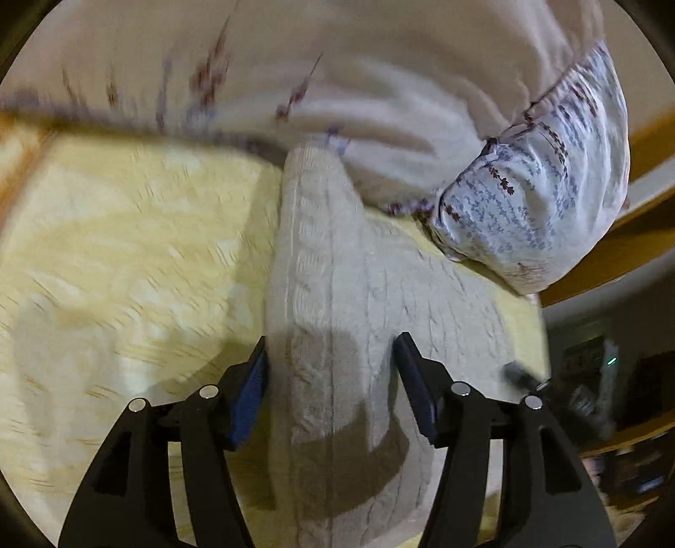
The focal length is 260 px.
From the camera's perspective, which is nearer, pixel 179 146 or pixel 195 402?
pixel 195 402

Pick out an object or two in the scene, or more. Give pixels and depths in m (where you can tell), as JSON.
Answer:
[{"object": "cream cable-knit garment", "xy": [338, 295]}, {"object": "yellow patterned bed cover", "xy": [127, 253], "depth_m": 0.097}]

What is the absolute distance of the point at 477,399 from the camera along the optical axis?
0.222 ft

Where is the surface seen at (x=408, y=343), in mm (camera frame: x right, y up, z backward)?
(33, -31, -115)

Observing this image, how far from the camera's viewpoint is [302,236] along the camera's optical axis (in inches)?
4.68

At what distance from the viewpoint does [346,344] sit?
0.343 feet

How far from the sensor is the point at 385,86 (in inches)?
4.65

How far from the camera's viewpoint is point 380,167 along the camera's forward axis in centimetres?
16.2

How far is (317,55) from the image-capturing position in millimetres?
99

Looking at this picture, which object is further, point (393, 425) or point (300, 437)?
point (393, 425)

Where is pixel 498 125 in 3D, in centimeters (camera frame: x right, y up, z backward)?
(13.7, 12.6, -16.2)

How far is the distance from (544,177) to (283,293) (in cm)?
26.0

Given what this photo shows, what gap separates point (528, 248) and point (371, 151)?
232 mm

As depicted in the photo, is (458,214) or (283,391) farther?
(458,214)

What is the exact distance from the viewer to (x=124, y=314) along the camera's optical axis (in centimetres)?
8.7

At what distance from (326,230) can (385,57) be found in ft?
0.342

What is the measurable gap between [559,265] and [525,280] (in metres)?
0.063

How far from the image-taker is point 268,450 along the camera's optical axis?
0.103m
